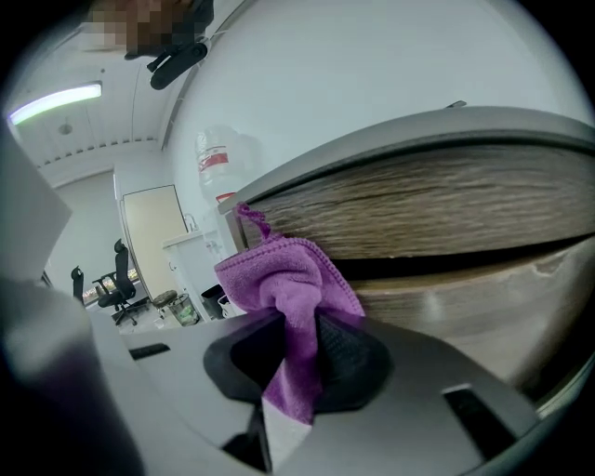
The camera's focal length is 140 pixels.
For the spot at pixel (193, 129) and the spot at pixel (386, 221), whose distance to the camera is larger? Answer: the spot at pixel (193, 129)
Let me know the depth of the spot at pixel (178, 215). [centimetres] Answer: about 212.5 centimetres
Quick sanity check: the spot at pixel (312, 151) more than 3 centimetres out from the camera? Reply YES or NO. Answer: YES
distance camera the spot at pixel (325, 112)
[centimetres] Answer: about 45.5 centimetres
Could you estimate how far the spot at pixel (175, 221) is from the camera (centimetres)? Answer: about 207.7 centimetres
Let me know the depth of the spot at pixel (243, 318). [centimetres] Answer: about 6.2 centimetres
